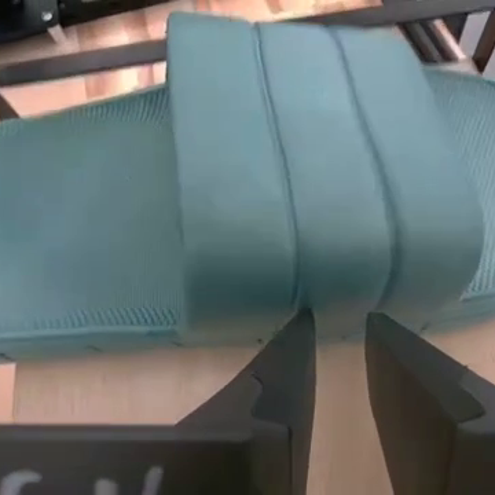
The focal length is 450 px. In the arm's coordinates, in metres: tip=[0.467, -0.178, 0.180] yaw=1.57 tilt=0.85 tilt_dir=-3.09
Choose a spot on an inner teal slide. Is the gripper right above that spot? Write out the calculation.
Inner teal slide: at (336, 179)
Spot straight below the gripper: (345, 334)
Offset right in the image ≈ -0.002 m
Offset up in the image ≈ 0.031 m
Image right, in the arm's axes = (cos(yaw), sin(yaw)) = (cos(1.57), sin(1.57)) = (0.001, 1.000)
Image up, in the arm's axes = (-sin(yaw), cos(yaw)) = (-1.000, 0.001)
Move = offset right × image right + offset up × image up = -0.002 × (0.001, 1.000) + 0.031 × (-1.000, 0.001) = (-0.031, -0.002) m
Target = tip + move = (0.467, -0.178) + (-0.031, -0.002) = (0.436, -0.180) m
Distance to move = √((-0.031)² + (-0.002)²) = 0.031 m
Lined up (within 0.02 m)? 0.031 ≥ 0.02, so no
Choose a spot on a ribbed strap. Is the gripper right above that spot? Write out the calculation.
Ribbed strap: at (332, 226)
Spot straight below the gripper: (345, 334)
Offset right in the image ≈ -0.003 m
Offset up in the image ≈ 0.018 m
Image right, in the arm's axes = (cos(yaw), sin(yaw)) = (cos(1.57), sin(1.57)) = (0.001, 1.000)
Image up, in the arm's axes = (-sin(yaw), cos(yaw)) = (-1.000, 0.001)
Move = offset right × image right + offset up × image up = -0.003 × (0.001, 1.000) + 0.018 × (-1.000, 0.001) = (-0.018, -0.003) m
Target = tip + move = (0.467, -0.178) + (-0.018, -0.003) = (0.449, -0.181) m
Distance to move = √((-0.018)² + (-0.003)²) = 0.018 m
Lined up (within 0.02 m)? 0.018 < 0.02, so yes
